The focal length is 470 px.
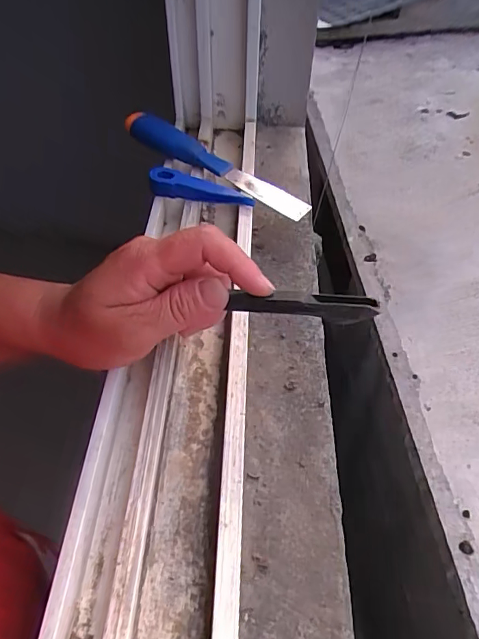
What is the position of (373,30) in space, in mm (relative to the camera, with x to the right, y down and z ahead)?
(565, -1221, 1976)

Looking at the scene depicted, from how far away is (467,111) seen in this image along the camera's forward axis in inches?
94.86

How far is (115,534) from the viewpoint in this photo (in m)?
0.233

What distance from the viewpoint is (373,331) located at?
244.2cm

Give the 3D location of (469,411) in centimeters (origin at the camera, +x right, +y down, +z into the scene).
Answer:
(106.9, 42.9, 217.9)

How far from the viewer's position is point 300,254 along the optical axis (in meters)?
0.373

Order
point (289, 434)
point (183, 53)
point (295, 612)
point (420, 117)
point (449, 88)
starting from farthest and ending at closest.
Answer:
point (420, 117)
point (449, 88)
point (183, 53)
point (289, 434)
point (295, 612)

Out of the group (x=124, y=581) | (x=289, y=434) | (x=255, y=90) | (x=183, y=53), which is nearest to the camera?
(x=124, y=581)

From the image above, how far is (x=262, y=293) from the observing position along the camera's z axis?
0.234 meters

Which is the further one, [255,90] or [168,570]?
[255,90]

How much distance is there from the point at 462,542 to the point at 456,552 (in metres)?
0.049

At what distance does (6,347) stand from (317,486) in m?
0.202

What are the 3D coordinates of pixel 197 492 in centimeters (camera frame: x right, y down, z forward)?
(-2.2, 9.2, 24.8)

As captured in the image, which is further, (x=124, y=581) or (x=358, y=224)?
(x=358, y=224)

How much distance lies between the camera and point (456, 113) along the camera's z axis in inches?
95.56

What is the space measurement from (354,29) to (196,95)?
6.062ft

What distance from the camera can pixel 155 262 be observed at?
228mm

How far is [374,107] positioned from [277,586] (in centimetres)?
269.4

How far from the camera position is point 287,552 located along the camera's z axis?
0.237 meters

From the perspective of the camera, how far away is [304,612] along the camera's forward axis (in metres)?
0.221

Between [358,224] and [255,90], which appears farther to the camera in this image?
[358,224]

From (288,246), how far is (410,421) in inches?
81.49

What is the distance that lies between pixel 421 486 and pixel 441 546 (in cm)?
25.4
